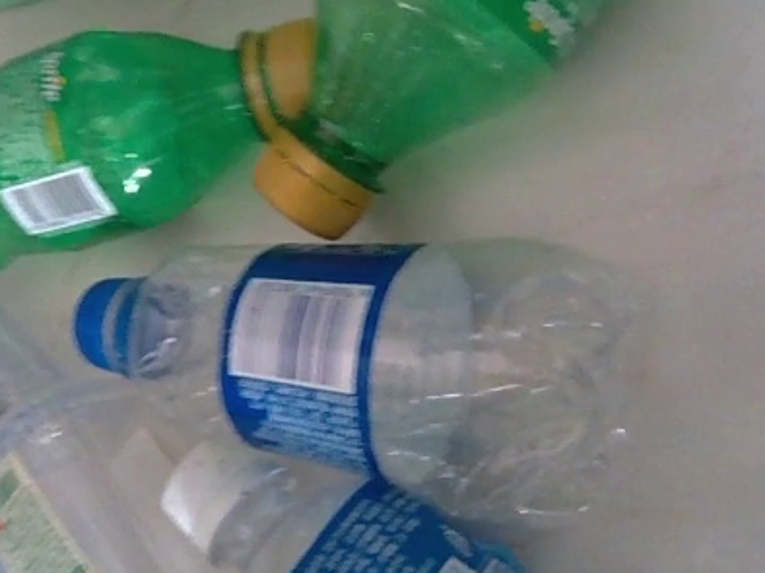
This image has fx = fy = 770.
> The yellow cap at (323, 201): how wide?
About 0.015 m
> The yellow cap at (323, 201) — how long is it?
About 0.029 m
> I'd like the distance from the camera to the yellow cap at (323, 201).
About 0.185 m
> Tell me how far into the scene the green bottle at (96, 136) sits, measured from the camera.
About 0.205 m
